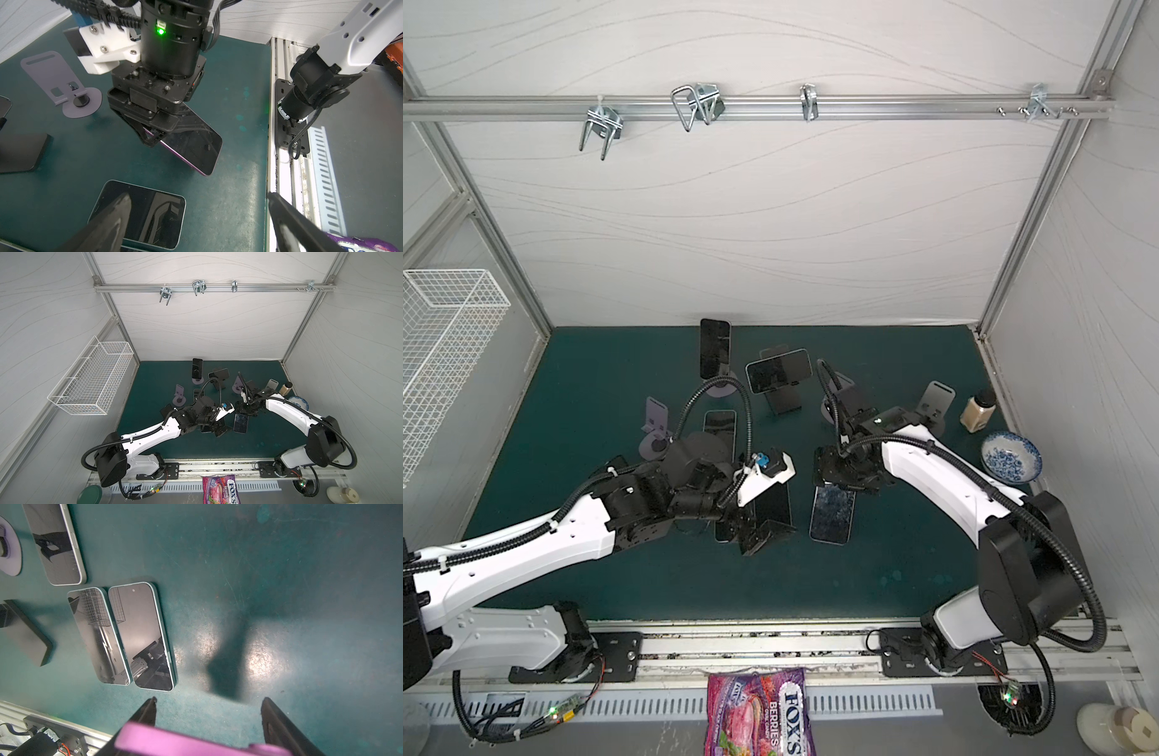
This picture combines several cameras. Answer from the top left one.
Prompt: Operator question: how far should I jog the arm left/right and up/down to center on the empty purple phone stand at (63, 87)?
Response: left 26.1 cm and up 2.0 cm

Prompt: Tell me the sideways distance I'd have to cover to line up with the purple-edged phone at (191, 148).
Response: left 0.9 cm

Prompt: Determine the axial distance between the fingertips and the purple-edged phone at (191, 148).
Response: 10.9 cm

